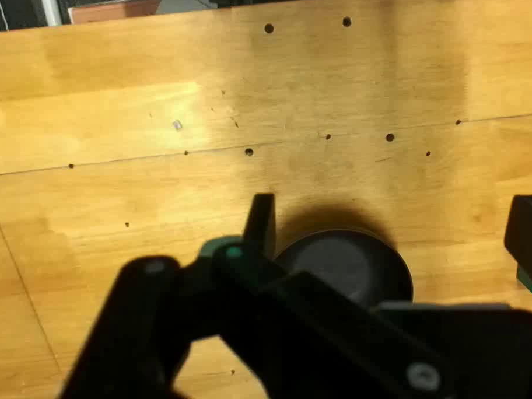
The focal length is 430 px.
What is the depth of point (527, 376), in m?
0.077
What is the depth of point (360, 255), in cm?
53.1
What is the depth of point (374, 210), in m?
0.516
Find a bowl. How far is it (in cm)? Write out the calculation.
Location: (349, 261)
Edge pixels: (298, 240), (413, 291)
Span in the image = sqrt((413 - 298)^2 + (291 - 240)^2) = 126 px
Real span ≈ 14.8 cm
Depth = focal length * real span / span in the image = 430 * 14.8 / 126 = 50.5 cm
